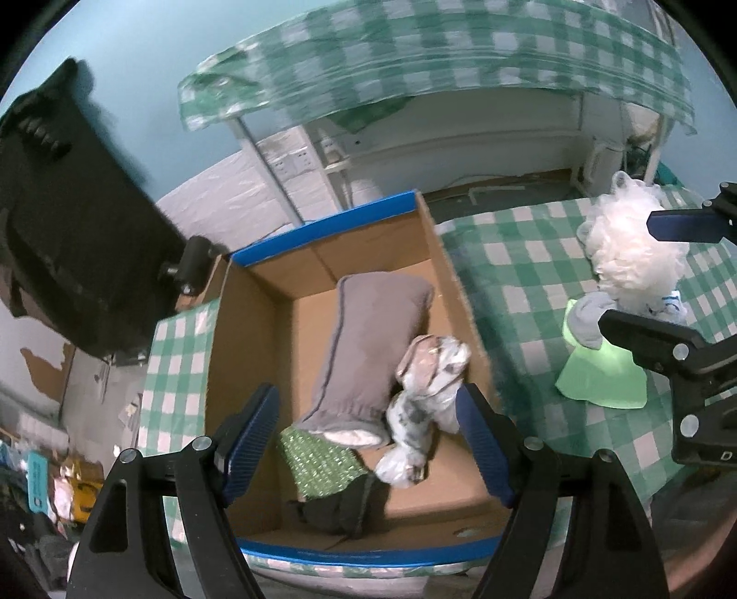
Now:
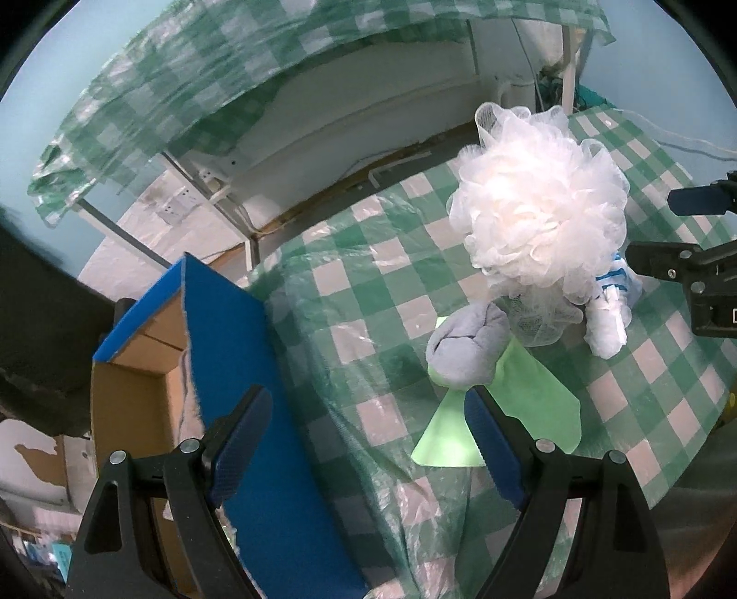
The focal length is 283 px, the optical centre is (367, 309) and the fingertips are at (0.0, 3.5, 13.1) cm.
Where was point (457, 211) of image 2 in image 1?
[596, 232]
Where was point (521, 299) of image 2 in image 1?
[619, 301]
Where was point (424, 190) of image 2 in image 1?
[560, 214]
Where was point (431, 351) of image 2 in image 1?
[569, 319]
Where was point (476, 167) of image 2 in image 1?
[612, 208]
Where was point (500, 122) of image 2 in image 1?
[627, 185]
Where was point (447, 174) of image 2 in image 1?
[576, 208]
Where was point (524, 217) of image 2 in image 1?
[634, 246]
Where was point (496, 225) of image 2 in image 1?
[618, 247]
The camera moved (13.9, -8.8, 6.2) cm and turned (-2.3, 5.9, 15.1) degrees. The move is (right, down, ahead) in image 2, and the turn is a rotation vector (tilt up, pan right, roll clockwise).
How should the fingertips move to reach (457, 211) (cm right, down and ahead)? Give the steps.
In image 1: (596, 232)
Lens distortion: too large to triangulate
Depth ~ 19.5 cm
Right of the camera ~ 6.8 cm
Down from the camera ~ -7.3 cm
From the fingertips = (right, down, depth) - fingertips = (6.8, -7.3, 19.5) - (0.0, 3.5, 13.1) = (6.8, -10.8, 6.4) cm
Between the fingers? no
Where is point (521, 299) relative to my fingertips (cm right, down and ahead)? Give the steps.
In image 1: (619, 301)
Lens distortion: too large to triangulate
Depth ~ 19.9 cm
Right of the camera ~ 12.1 cm
Down from the camera ~ -0.8 cm
From the fingertips = (right, down, depth) - fingertips = (12.1, -0.8, 19.9) - (0.0, 3.5, 13.1) = (12.1, -4.3, 6.8) cm
Between the fingers? no
